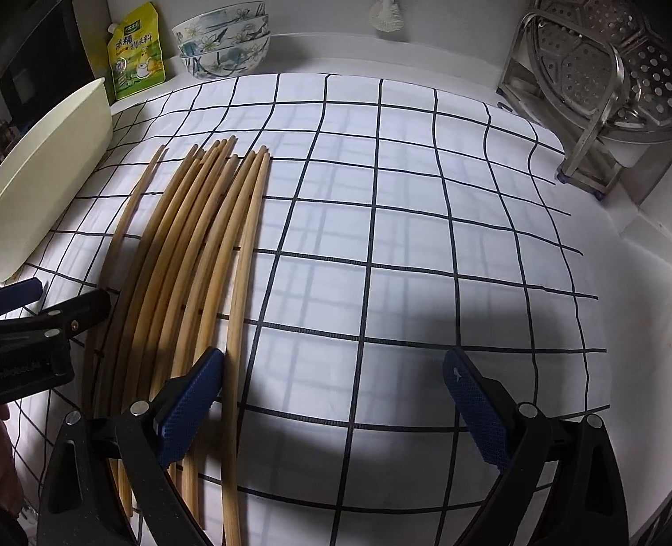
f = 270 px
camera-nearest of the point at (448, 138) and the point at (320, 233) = point at (320, 233)
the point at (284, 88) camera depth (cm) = 20.3
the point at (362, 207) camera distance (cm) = 15.5
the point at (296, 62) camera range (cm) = 29.6
